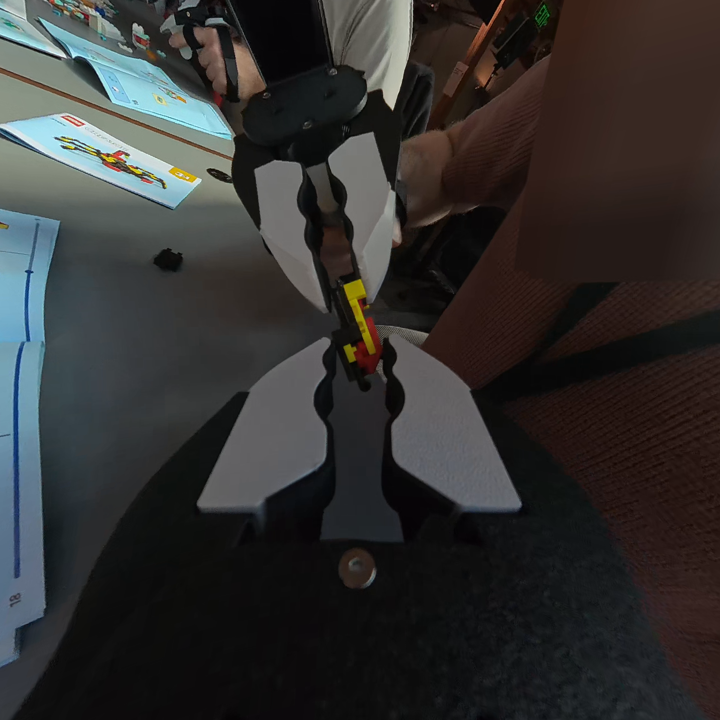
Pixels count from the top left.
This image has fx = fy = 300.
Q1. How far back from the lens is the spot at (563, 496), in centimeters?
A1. 6.4 centimeters

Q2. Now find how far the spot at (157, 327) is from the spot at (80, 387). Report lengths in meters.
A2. 0.060 meters

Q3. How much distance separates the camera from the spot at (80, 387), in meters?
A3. 0.157 meters

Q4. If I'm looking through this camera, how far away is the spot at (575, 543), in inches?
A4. 2.2 inches

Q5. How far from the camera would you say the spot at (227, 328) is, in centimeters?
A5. 23.4 centimeters

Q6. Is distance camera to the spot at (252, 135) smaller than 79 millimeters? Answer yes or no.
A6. No

